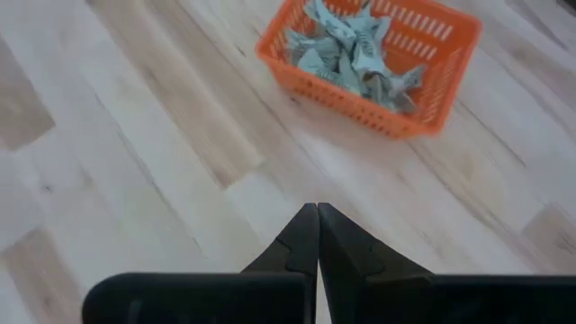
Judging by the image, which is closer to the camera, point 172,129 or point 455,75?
point 455,75

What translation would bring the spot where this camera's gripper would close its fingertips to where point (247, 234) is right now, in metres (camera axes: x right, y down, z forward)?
(-0.045, 0.040, 0.137)

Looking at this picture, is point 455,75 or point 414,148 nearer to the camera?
point 455,75

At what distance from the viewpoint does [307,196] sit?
0.838 ft

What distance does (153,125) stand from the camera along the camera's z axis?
0.891 ft

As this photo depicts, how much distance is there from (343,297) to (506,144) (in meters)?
0.277

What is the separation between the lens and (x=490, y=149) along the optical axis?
26.7 centimetres

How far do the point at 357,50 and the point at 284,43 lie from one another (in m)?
0.063

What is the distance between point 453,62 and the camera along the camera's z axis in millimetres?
241

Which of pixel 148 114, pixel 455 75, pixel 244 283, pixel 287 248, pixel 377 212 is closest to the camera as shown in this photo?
pixel 244 283

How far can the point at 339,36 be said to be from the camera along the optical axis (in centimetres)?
25.1

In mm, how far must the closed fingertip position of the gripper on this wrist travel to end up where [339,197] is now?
150

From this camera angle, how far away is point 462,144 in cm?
26.9

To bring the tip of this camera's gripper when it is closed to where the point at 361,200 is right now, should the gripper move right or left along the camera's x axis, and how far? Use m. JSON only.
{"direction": "right", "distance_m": 0.052}

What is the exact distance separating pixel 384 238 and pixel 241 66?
20.8 centimetres

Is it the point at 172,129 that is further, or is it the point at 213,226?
the point at 172,129

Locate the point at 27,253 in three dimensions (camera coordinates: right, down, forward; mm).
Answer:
(-218, 74, 241)

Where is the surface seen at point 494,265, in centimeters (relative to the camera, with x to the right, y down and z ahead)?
(17.1, 8.4, 24.1)

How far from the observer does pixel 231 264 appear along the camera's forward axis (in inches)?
9.46

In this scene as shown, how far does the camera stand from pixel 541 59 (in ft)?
0.959

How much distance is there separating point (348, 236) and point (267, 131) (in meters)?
0.203

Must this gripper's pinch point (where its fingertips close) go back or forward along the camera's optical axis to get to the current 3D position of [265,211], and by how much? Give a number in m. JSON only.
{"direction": "forward", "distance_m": 0.142}

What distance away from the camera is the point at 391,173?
0.261 metres

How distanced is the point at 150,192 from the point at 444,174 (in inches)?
10.26

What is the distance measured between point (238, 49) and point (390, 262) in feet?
0.910

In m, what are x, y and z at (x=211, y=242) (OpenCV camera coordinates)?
(-0.065, 0.065, 0.245)

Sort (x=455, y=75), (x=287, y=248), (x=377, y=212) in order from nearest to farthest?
(x=287, y=248)
(x=455, y=75)
(x=377, y=212)
